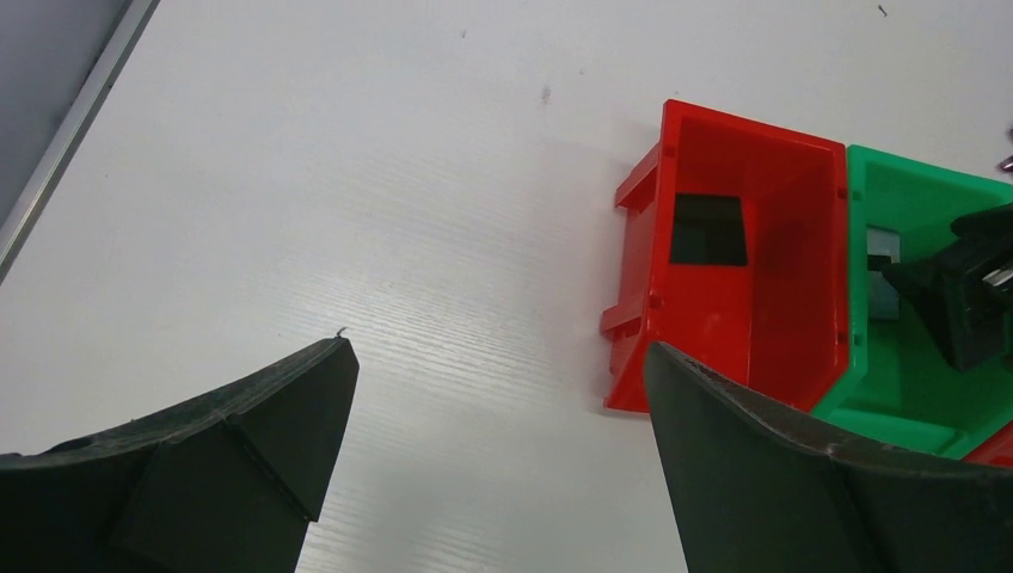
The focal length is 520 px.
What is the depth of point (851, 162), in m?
0.315
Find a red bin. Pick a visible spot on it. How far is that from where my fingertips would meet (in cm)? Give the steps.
Where the fingertips would meet: pixel (497, 350), depth ≈ 14.9 cm
Red bin: pixel (732, 196), depth ≈ 37.6 cm
Ahead = object depth − fingertip depth = 37.6 − 14.9 = 22.7 cm
Right of the fingertips ≈ 16.4 cm
Down from the fingertips ≈ -8.7 cm
Total distance = √(ahead² + right² + down²) = √(22.7² + 16.4² + (-8.7)²) = 29.3 cm
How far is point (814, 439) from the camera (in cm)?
7.6
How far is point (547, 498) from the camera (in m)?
0.315
